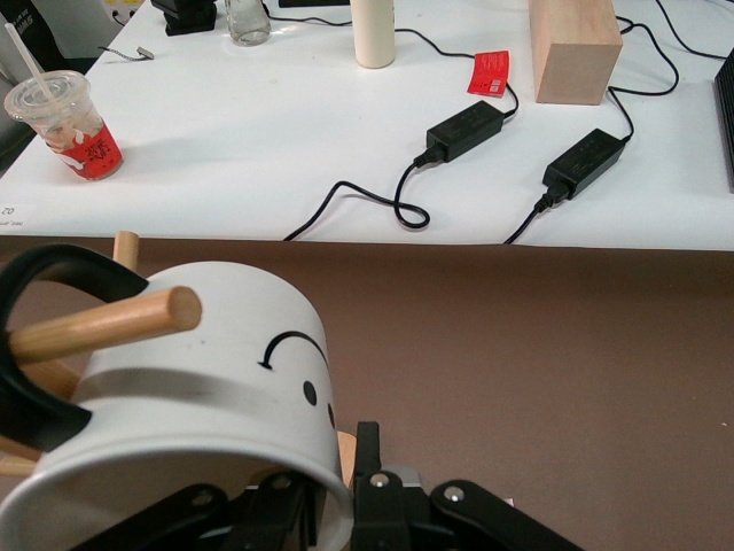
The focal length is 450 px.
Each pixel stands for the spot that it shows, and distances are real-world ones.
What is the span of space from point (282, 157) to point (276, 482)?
56.1 centimetres

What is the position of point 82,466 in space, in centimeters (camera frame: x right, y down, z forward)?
(-7.0, 4.5, 10.6)

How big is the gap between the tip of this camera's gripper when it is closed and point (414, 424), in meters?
0.251

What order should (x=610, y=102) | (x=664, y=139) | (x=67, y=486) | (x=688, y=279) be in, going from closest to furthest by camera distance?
1. (x=67, y=486)
2. (x=688, y=279)
3. (x=664, y=139)
4. (x=610, y=102)

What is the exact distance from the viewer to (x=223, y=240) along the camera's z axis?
1.781ft

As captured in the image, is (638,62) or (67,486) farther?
(638,62)

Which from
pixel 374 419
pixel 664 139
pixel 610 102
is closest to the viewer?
pixel 374 419

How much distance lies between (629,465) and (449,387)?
6.33 inches

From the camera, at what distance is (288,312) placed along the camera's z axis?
163mm

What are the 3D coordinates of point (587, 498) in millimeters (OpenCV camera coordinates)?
(177, 177, 358)

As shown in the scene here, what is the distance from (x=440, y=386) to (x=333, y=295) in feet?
0.492

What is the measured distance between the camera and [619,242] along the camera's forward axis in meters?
0.505

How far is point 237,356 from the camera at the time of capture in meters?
0.137

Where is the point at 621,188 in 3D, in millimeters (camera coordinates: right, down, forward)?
(312, -114, 549)

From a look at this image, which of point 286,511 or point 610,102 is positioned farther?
point 610,102

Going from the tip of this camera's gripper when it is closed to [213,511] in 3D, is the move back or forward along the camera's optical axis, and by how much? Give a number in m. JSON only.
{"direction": "back", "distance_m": 0.058}

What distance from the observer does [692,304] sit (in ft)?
1.478

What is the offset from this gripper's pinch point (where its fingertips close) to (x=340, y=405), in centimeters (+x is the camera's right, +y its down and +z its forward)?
(-1.8, 5.5, 25.0)

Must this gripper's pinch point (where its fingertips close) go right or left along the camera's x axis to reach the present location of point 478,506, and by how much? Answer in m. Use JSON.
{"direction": "right", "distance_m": 0.036}

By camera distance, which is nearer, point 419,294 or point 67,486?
point 67,486

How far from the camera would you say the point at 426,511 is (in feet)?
0.365

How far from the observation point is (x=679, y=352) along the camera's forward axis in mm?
423

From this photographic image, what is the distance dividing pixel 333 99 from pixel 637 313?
1.695 feet

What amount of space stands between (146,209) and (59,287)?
142 mm

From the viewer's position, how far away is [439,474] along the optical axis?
37.5cm

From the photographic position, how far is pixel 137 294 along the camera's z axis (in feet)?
0.469

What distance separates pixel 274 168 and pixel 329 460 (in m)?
0.540
